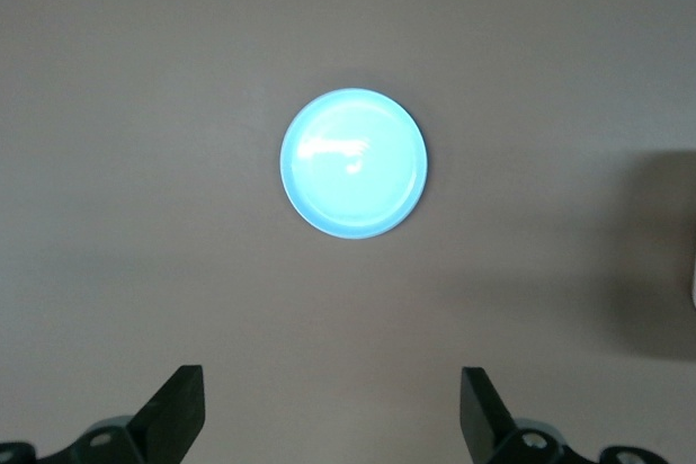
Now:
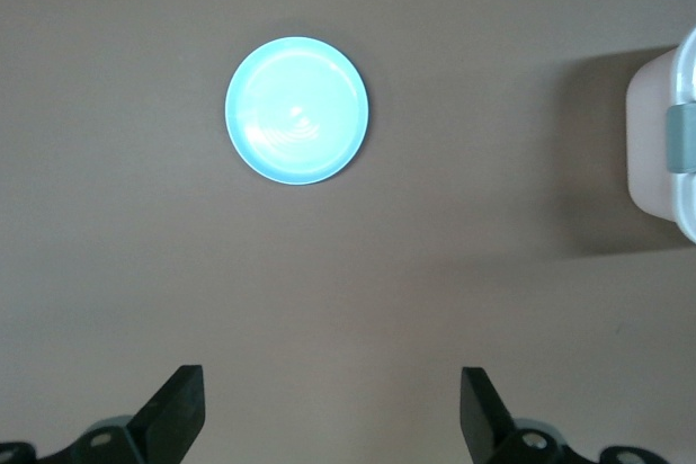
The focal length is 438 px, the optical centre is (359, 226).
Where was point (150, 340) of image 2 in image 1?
[171, 363]
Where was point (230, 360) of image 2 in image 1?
[247, 397]
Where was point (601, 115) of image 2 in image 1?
[673, 212]
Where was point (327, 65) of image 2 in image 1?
[390, 120]
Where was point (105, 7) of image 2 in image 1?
[180, 33]
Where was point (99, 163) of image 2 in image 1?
[150, 183]
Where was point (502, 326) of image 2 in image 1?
[532, 412]
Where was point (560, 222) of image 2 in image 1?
[610, 316]
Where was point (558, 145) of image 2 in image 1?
[620, 236]
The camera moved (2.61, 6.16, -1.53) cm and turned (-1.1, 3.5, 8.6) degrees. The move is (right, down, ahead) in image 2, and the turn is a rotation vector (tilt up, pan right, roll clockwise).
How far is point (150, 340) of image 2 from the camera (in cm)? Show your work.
Same point in image 1: (171, 363)
Lens distortion: small
With the camera's turn undone = (171, 363) rotated by (1.1, -3.5, -8.6) degrees = (163, 386)
Shift in y = 386 - 340 = 46 px
Pixels from centre = 386 - 226 = 160 px
Depth = (focal length × move down - pixels from centre × move ahead) / shift = (438 × 6.16 - 160 × (-1.53)) / 46 = (2698.08 - (-244.8)) / 46 = 2942.88 / 46 = 64.0 cm
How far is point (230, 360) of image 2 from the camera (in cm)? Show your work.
Same point in image 1: (247, 397)
Lens distortion: small
With the camera's turn undone = (247, 397) rotated by (1.1, -3.5, -8.6) degrees = (246, 407)
Shift in y = 407 - 360 = 47 px
Pixels from centre = 407 - 226 = 181 px
Depth = (focal length × move down - pixels from centre × move ahead) / shift = (438 × 6.16 - 181 × (-1.53)) / 47 = (2698.08 - (-276.93)) / 47 = 2975.01 / 47 = 63.3 cm
